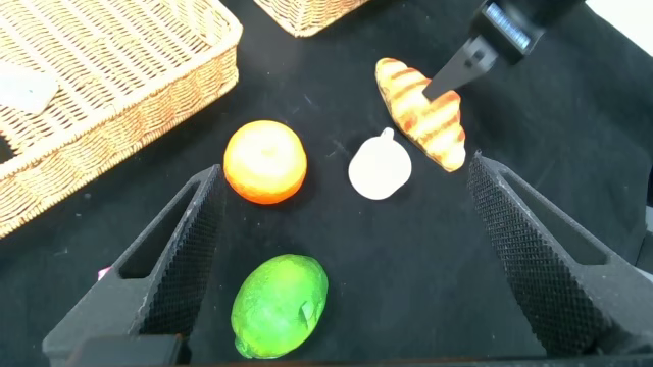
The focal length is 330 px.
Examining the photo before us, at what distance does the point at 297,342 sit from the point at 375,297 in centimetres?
9.3

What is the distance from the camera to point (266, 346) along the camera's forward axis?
0.22 meters

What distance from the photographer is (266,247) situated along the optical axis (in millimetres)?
296

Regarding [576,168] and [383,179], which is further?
[576,168]

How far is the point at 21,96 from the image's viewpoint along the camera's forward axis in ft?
0.94

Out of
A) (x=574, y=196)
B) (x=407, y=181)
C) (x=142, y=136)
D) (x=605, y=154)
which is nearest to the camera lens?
(x=142, y=136)

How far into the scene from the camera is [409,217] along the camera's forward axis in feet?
1.12

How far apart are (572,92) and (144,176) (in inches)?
23.11

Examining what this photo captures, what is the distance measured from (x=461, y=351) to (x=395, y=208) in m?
0.14

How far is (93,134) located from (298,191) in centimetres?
17.6

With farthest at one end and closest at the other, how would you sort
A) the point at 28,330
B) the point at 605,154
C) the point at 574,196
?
1. the point at 605,154
2. the point at 574,196
3. the point at 28,330

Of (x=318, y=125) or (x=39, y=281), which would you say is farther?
(x=318, y=125)

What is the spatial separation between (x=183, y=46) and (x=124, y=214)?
189 mm

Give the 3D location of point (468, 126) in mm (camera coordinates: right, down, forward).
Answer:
(190, -71, 419)

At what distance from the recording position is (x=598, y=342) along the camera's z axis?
0.07 meters

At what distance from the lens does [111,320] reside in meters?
0.07

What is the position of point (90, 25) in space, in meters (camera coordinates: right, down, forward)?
(-0.236, -0.161, 0.335)

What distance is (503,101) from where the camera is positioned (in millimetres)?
450

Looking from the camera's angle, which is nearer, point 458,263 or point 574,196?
point 458,263

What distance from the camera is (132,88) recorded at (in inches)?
12.63

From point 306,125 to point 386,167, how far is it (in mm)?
101

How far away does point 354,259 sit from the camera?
12.14 inches

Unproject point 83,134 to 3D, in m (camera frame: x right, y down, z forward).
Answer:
(-0.171, -0.035, 0.237)
